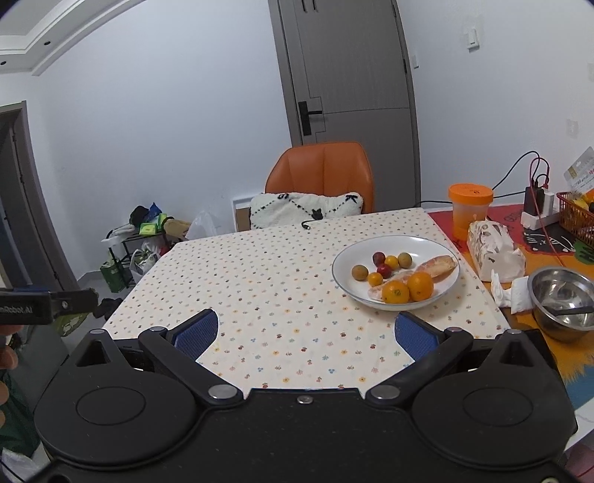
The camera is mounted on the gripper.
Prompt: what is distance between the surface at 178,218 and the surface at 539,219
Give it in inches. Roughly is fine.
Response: Roughly 82 inches.

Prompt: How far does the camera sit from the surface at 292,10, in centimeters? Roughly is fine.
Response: 130 centimeters, roughly.

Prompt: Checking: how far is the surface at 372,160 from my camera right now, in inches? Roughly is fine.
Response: It's about 69 inches away.

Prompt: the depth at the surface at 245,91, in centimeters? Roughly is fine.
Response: Looks like 156 centimeters.

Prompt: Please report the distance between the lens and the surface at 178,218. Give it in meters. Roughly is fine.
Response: It's roughly 1.92 meters from the lens.

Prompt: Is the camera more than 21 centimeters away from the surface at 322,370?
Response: Yes

